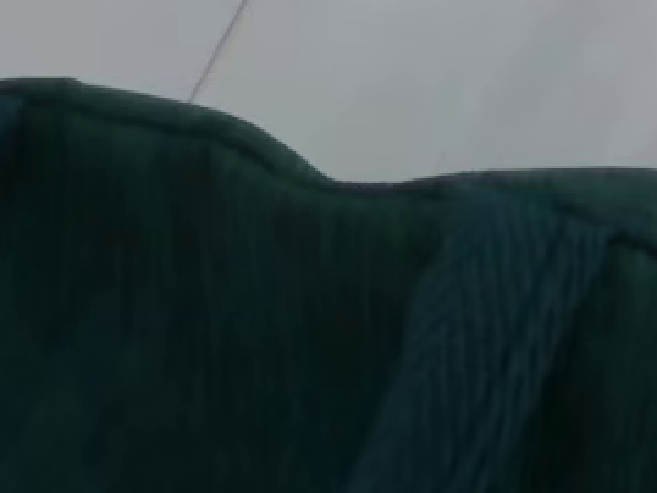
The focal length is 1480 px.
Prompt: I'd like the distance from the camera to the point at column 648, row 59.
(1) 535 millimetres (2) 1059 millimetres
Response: (2)

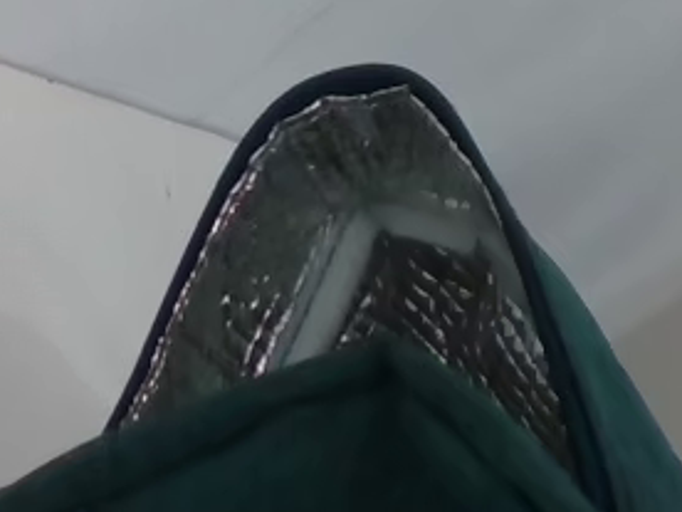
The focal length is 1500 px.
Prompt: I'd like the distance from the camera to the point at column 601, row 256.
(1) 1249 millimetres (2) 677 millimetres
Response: (1)

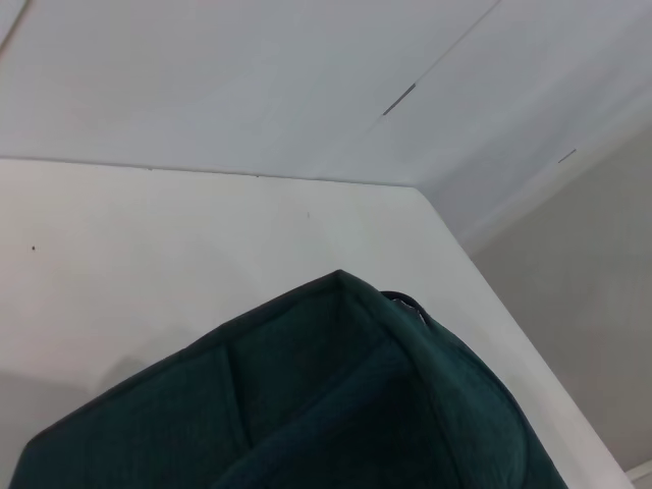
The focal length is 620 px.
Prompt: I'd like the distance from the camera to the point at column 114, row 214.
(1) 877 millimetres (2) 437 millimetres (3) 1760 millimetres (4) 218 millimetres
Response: (2)

